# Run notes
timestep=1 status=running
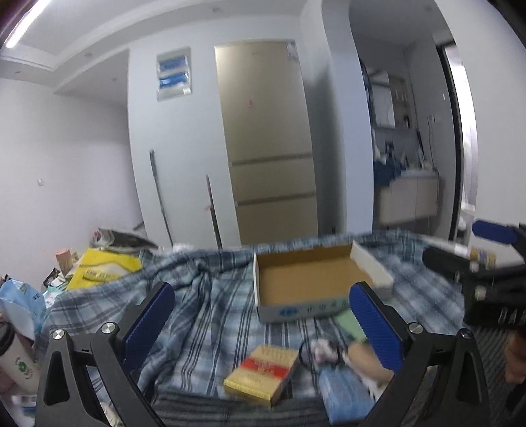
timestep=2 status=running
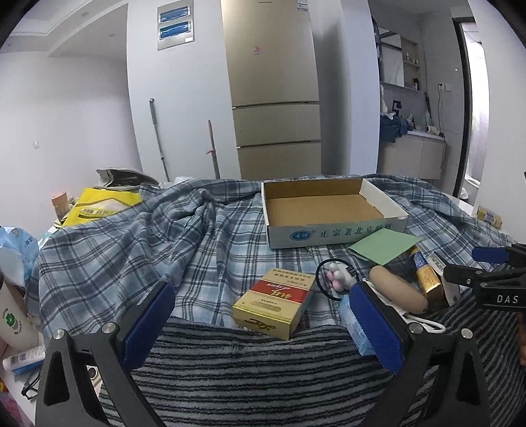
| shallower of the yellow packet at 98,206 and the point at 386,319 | point at 386,319 |
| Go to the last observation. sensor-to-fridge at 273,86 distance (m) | 1.06 |
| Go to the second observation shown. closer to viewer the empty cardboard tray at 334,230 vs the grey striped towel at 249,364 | grey striped towel |
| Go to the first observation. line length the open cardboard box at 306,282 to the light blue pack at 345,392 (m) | 0.27 |
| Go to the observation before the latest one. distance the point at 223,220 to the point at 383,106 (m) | 1.90 |
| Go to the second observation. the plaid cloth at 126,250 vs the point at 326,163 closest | plaid cloth at 126,250 |
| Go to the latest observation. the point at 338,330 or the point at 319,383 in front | point at 319,383 |
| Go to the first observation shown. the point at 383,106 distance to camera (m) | 1.61 |
